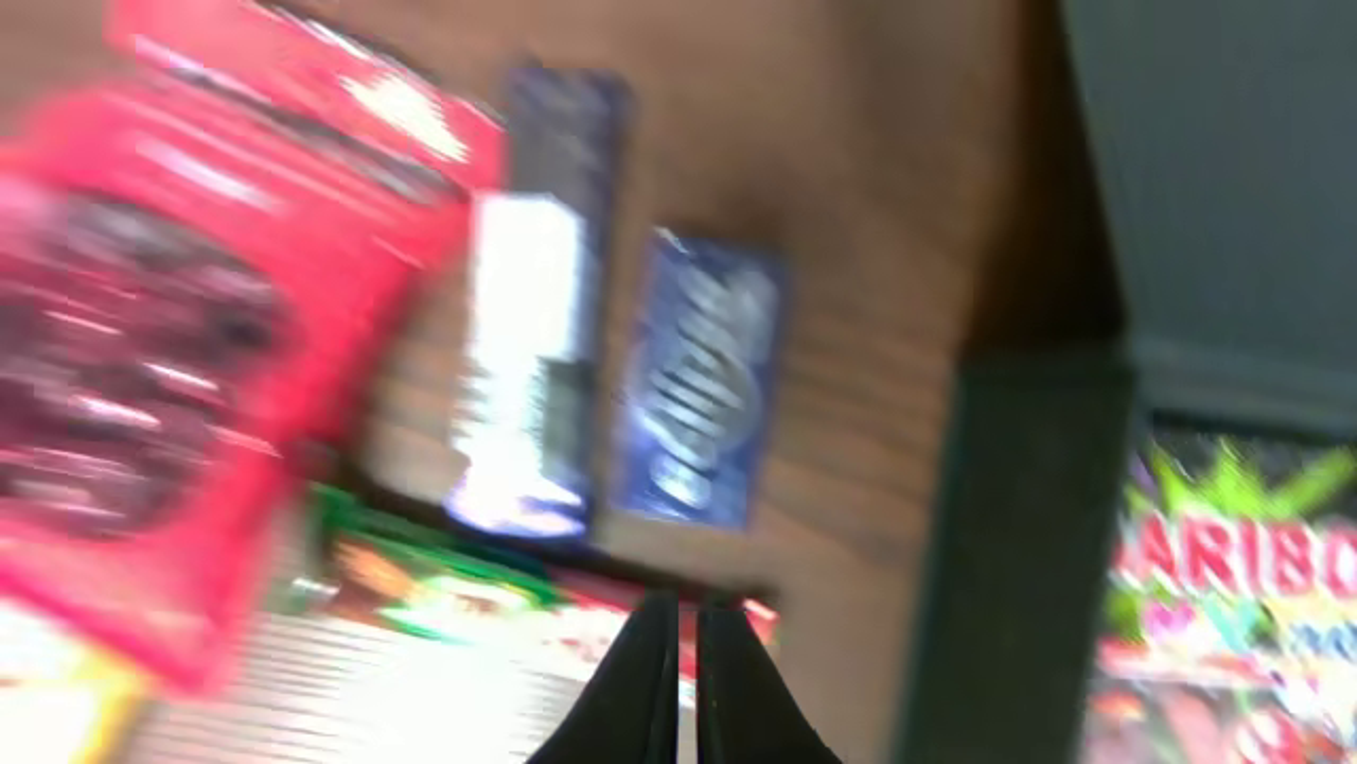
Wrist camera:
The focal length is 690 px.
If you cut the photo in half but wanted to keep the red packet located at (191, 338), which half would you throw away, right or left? right
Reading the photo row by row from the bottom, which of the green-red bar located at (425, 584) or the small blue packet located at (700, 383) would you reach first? the green-red bar
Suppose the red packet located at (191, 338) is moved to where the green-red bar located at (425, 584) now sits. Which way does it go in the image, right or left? right
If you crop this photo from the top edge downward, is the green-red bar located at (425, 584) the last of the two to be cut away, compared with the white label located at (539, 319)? yes
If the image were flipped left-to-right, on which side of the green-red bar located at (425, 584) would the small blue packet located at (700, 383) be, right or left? left
